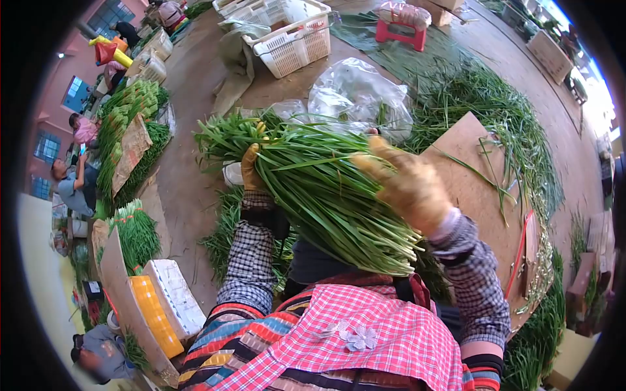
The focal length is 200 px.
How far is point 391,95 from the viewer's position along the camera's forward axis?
0.812m

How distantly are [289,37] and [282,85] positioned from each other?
330 millimetres

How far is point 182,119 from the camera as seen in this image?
1247 mm

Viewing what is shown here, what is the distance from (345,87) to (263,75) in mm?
561

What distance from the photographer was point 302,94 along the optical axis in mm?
1015

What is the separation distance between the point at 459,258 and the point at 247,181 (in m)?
0.398

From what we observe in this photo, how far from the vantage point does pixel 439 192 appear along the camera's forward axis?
0.808 feet

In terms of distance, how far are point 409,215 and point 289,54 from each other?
111.0 cm

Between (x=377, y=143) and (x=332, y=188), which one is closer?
(x=377, y=143)

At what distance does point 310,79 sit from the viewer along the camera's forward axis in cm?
103.1

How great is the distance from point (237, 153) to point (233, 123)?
61mm

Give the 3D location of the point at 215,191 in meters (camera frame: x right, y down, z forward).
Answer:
(-0.608, -0.068, 1.015)

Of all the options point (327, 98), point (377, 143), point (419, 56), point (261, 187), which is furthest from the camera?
point (419, 56)

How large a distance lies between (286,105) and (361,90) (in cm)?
40.9

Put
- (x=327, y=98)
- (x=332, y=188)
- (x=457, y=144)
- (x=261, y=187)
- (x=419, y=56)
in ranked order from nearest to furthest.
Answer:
(x=332, y=188)
(x=261, y=187)
(x=457, y=144)
(x=327, y=98)
(x=419, y=56)

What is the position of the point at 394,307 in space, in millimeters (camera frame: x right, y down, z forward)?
(102, 149, 247)

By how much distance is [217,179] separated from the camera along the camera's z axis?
40.68 inches

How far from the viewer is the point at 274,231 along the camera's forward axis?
40.3 cm

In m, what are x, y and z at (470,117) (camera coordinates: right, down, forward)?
(0.469, -0.276, 0.465)

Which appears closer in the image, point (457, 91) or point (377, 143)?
point (377, 143)

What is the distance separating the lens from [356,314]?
218mm

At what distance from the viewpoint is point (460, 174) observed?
456mm

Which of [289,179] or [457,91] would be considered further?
[457,91]
